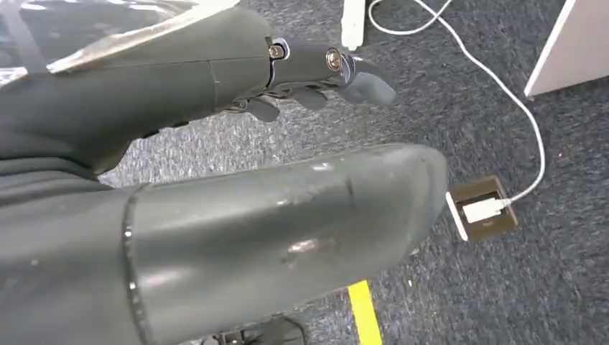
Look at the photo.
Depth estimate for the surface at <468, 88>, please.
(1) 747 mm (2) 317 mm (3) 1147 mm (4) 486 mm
1

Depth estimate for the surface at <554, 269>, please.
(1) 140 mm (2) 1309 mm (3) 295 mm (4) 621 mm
4

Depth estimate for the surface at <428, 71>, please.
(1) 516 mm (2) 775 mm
2

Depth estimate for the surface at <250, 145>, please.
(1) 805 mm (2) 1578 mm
1

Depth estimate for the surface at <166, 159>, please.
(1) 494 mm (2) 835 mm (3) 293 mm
2

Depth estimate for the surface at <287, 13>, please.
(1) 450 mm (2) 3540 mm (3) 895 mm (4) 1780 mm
3

